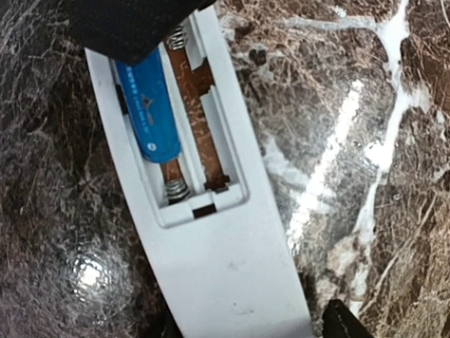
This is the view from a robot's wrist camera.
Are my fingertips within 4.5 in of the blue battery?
Yes.

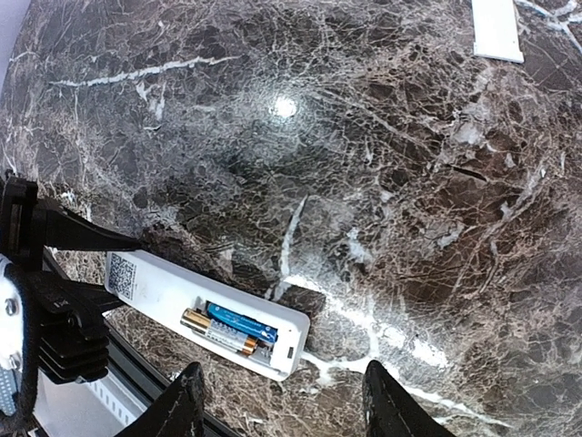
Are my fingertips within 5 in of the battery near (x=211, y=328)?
Yes.

